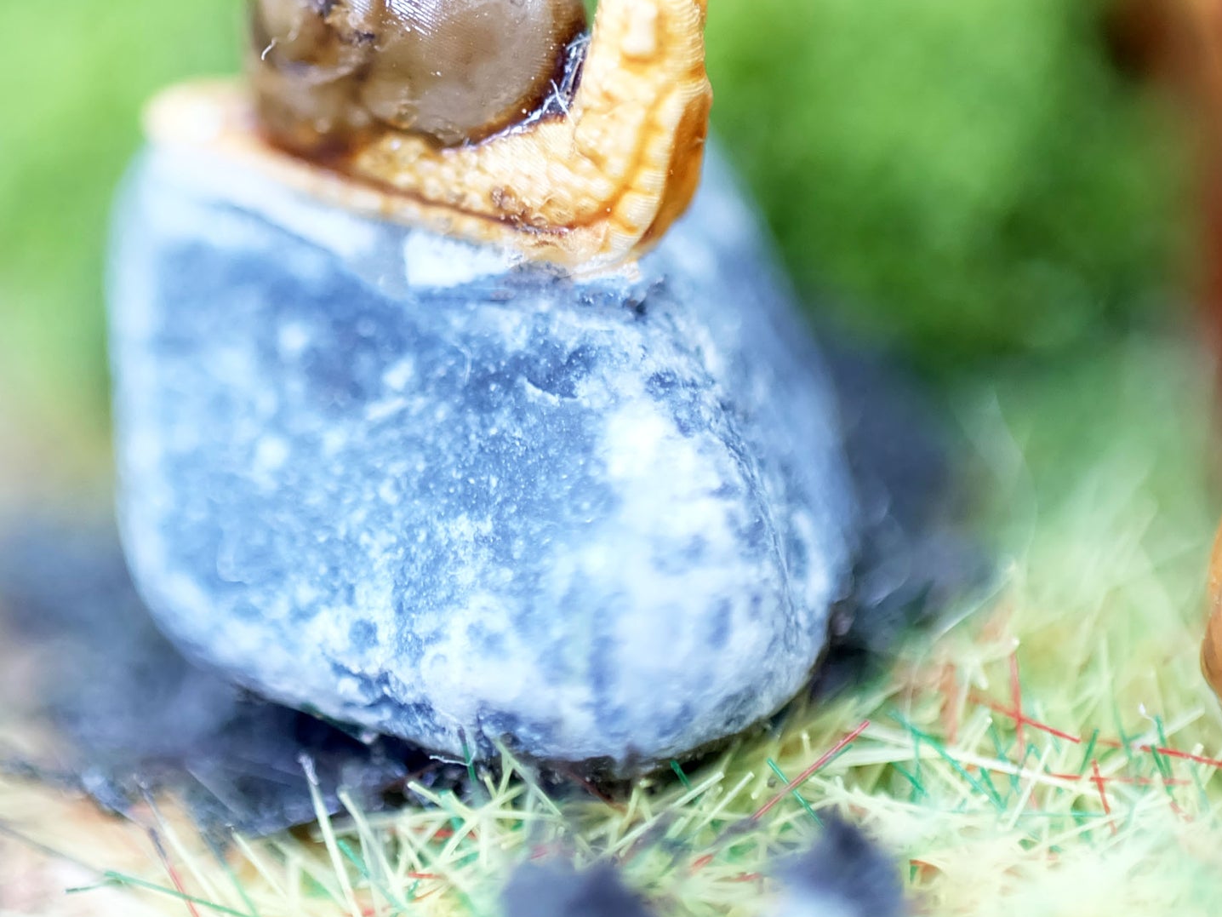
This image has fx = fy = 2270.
Q1. Tell me how far into the scene the mottled grey stone near <474, 466> sits, measured from the camera. A rough figure will do. Spell it out.
A1. Forty-one millimetres

Q2. For a two-finger grasp, how wide is the mottled grey stone near <474, 466>? A rough figure will do. Spell it out.
A2. Fourteen millimetres

